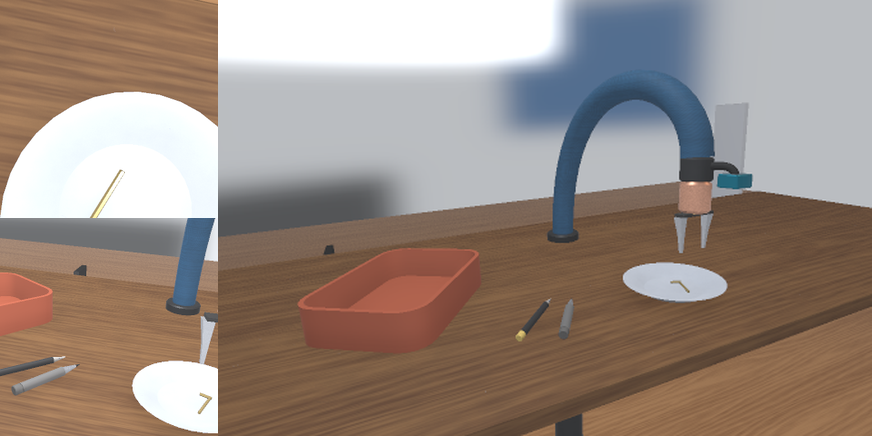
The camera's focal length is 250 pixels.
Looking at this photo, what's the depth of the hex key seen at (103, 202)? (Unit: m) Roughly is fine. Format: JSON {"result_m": 0.19}
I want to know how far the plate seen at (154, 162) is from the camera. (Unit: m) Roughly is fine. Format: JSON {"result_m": 0.20}
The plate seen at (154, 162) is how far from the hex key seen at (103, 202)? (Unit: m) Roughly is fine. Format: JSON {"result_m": 0.05}
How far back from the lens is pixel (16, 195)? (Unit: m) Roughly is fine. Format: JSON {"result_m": 0.17}
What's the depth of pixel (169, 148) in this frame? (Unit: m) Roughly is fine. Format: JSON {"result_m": 0.20}
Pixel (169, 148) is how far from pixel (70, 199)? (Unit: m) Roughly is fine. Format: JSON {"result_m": 0.09}
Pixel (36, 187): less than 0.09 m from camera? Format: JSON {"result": false}
